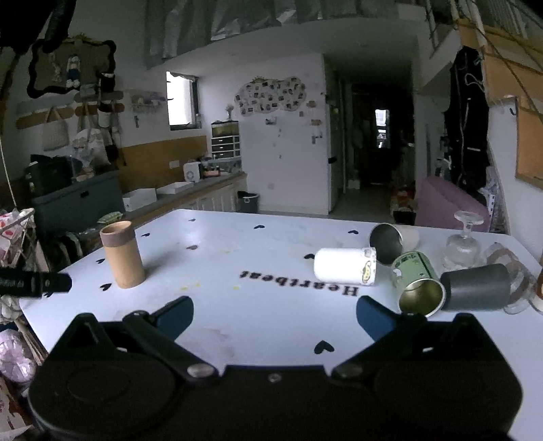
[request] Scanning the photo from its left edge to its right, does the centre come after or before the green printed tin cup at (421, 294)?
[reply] Before
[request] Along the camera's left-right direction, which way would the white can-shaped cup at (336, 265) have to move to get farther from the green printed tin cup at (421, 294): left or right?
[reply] Left
